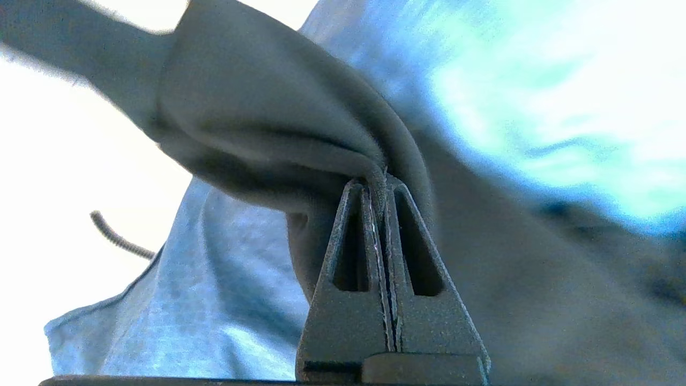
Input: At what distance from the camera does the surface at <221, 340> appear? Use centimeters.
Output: 18.6
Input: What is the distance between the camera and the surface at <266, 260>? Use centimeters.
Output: 19.9
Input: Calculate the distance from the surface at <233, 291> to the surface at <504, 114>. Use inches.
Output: 7.2
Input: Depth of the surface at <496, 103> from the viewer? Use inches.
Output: 7.7
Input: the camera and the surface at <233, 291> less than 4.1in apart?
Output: No
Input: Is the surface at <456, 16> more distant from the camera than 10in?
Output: No
